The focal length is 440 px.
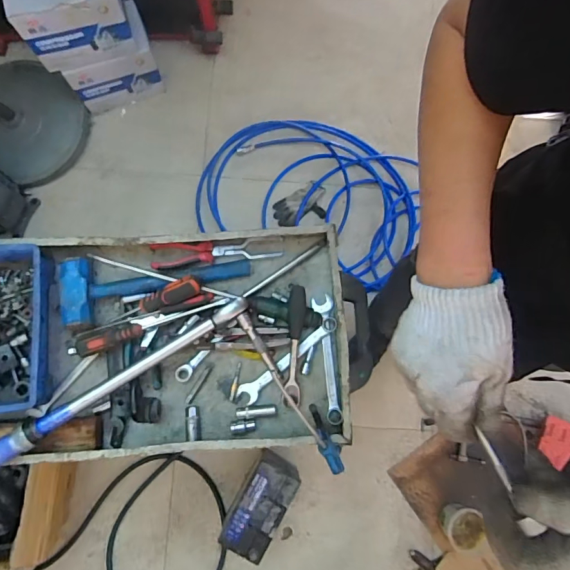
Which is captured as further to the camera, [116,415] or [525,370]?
[116,415]

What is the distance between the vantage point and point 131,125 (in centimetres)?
152.5

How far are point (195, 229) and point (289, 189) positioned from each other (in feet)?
1.132

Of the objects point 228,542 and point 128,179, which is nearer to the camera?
point 228,542

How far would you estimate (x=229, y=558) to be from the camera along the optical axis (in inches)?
50.42

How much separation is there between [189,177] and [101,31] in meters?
0.482

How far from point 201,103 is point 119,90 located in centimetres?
27.7

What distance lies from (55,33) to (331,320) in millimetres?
1113

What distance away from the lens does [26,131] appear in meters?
1.458

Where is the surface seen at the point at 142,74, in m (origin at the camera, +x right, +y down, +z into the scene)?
(-0.472, -0.698, 1.443)

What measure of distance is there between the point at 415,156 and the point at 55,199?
1.237m

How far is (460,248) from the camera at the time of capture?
334 mm

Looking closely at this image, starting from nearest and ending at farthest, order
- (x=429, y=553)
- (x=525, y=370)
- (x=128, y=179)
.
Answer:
(x=525, y=370) < (x=429, y=553) < (x=128, y=179)

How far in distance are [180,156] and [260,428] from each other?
1109mm

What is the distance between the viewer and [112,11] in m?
1.188

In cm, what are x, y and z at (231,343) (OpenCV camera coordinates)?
(-8.7, 9.6, 71.5)

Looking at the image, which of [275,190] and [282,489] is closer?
[282,489]

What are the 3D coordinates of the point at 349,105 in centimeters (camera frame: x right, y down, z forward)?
(23.6, -66.0, 160.4)

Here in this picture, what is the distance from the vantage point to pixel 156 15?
1522mm

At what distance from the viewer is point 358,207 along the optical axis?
1.495 metres

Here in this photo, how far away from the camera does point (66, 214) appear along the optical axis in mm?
1426

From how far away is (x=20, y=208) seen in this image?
1431 millimetres

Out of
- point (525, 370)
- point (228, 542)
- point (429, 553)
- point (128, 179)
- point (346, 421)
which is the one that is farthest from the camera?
point (128, 179)
